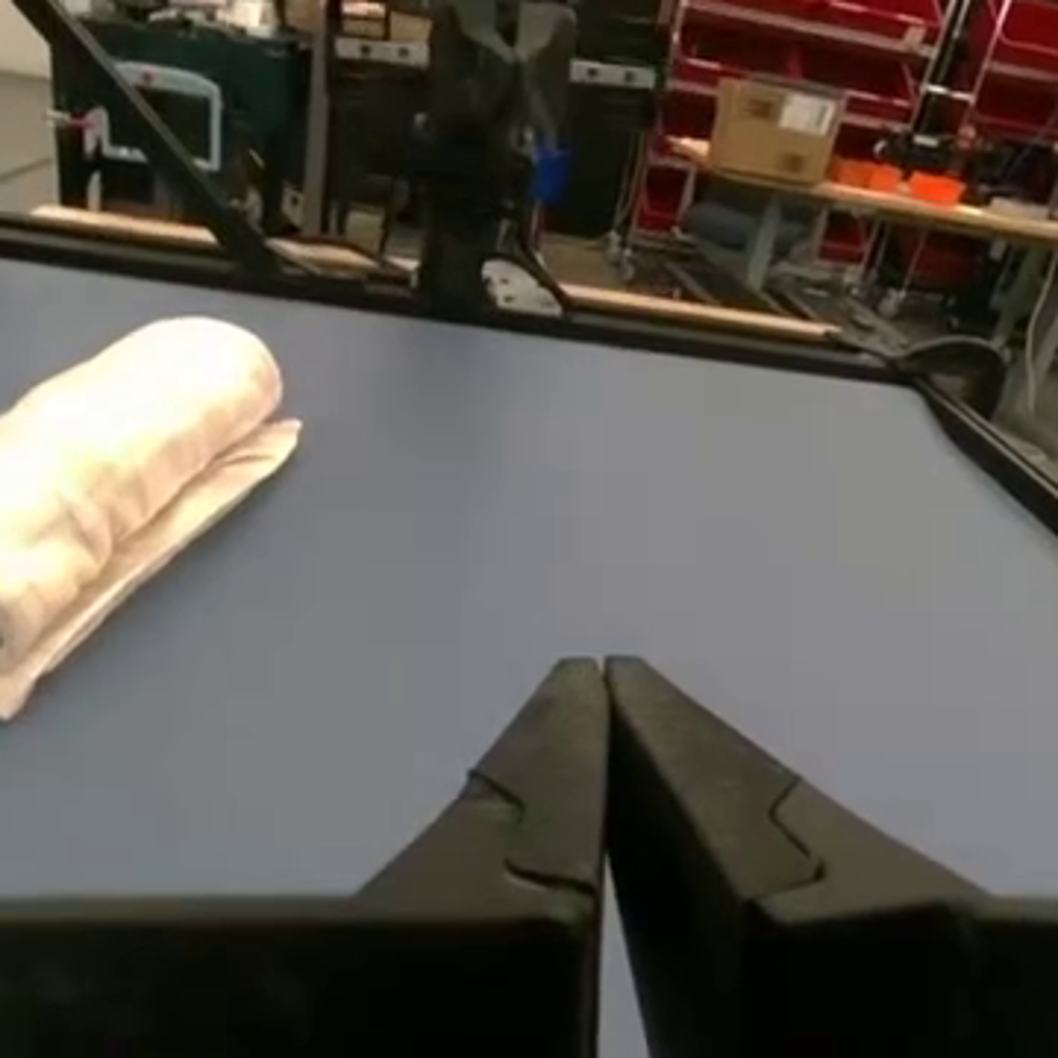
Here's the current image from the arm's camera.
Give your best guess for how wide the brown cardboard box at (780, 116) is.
0.30 meters

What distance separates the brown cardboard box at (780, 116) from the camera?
2.49 meters

